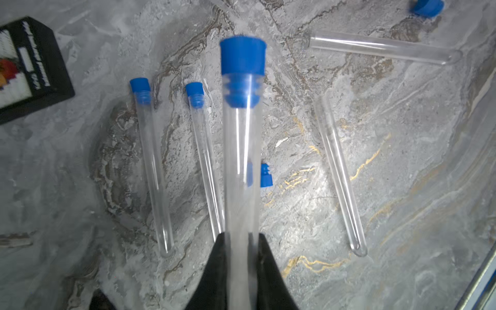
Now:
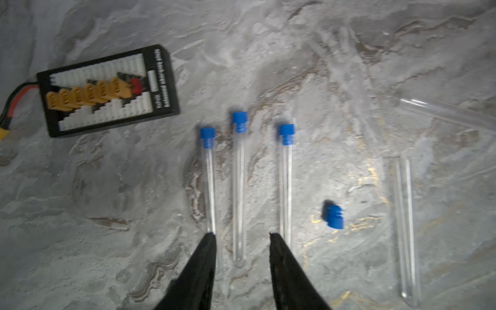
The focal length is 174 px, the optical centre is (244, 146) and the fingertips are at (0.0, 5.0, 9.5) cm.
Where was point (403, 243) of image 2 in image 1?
[340, 190]
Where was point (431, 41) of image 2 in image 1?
out of view
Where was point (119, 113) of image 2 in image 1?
out of view
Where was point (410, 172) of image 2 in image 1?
[333, 114]
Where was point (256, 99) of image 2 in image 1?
[159, 66]
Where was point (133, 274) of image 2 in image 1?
[46, 296]
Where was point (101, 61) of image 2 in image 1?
out of view
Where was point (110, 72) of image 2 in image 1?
out of view
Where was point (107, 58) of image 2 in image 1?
out of view
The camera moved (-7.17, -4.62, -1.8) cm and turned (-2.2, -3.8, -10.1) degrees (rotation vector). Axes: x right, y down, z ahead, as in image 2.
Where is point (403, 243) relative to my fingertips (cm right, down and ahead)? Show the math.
Match in image 1: (340, 190)
Lens distortion: small
With the camera's turn undone = (340, 190) rotated by (2.2, 3.8, 10.1) degrees = (345, 202)
Shift in x = 345 - 403 = -58 px
Pixels from centre = 345 - 244 = 101 px
Depth = (focal length · move right - pixels from centre · move ahead) / shift = (174 · (-7.17) - 101 · (-1.8)) / (-58) = (-1247.58 - (-181.8)) / (-58) = -1065.78 / (-58) = 18.4 cm
Right of the camera ≈ 16.8 cm
Down from the camera ≈ 9.7 cm
From the fingertips = (right, down, depth) - fingertips = (16.8, 9.7, 18.4) - (0.0, 5.0, 9.5) = (16.8, 4.7, 8.9) cm
Between the fingers? no
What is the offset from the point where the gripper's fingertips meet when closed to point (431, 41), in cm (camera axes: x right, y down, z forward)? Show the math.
Match in image 1: out of view, so can't triangulate
Depth ≈ 18.2 cm
Right of the camera ≈ 19.6 cm
Down from the camera ≈ -10.3 cm
From the fingertips = (right, down, depth) - fingertips = (19.6, -10.3, 18.2) - (0.0, 5.0, 9.5) = (19.6, -15.3, 8.7) cm
Between the fingers? no
